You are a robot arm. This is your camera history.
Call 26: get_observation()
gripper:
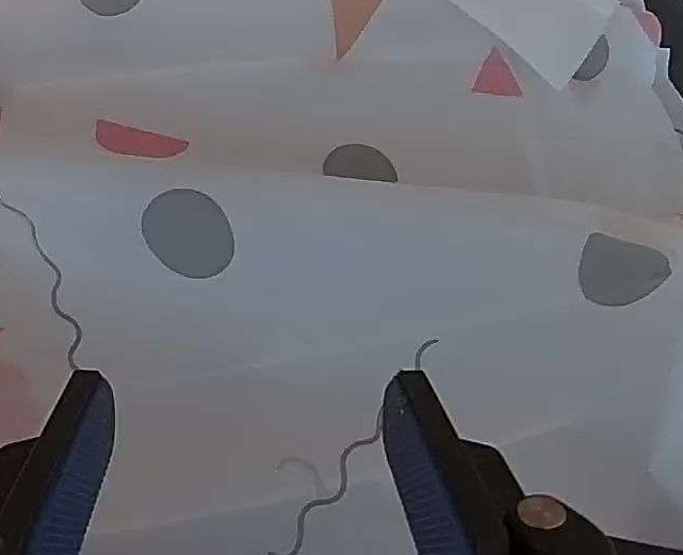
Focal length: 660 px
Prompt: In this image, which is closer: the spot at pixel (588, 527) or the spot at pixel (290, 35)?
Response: The spot at pixel (588, 527).

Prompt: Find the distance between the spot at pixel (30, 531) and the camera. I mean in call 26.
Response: 7.2 centimetres.

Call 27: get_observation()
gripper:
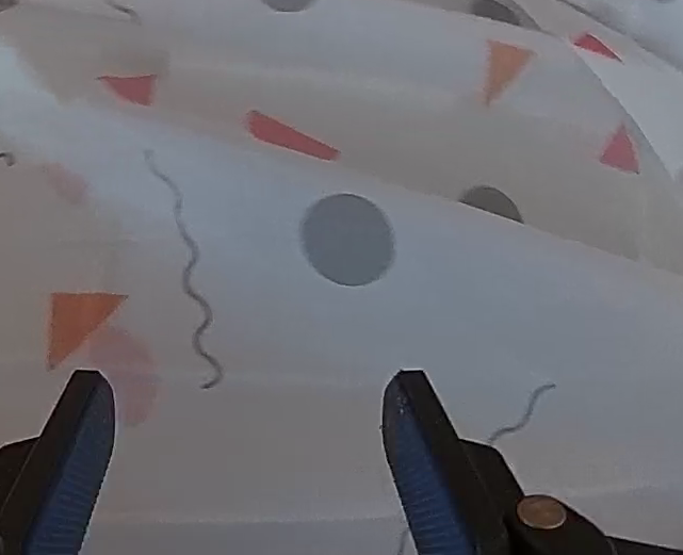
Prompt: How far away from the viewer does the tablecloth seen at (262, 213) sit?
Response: 21.3 centimetres.

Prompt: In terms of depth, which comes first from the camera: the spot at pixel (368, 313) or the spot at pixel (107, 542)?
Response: The spot at pixel (107, 542).

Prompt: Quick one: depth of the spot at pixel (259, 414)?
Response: 20.1 centimetres.

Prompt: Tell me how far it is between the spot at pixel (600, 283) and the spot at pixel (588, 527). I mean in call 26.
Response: 12.4 centimetres.

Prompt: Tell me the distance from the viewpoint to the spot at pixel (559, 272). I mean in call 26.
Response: 19.1 centimetres.

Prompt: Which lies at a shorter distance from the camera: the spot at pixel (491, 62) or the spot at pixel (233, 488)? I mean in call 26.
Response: The spot at pixel (233, 488).

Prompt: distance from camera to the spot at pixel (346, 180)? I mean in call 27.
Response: 20.7 centimetres.

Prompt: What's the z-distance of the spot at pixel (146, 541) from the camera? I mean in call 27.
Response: 17.4 centimetres.

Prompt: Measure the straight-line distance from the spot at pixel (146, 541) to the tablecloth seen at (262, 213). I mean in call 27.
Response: 11.0 centimetres.

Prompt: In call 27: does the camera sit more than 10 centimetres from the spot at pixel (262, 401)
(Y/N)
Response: Y.

